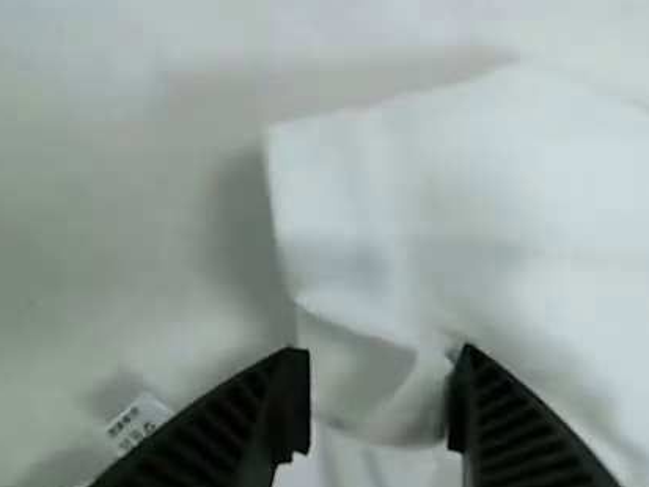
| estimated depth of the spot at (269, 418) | 12 centimeters. |
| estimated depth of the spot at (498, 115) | 13 centimeters. |
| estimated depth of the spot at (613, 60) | 12 centimeters. |
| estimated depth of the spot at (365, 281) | 14 centimeters. |
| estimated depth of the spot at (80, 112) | 13 centimeters. |
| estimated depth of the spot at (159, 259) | 14 centimeters. |
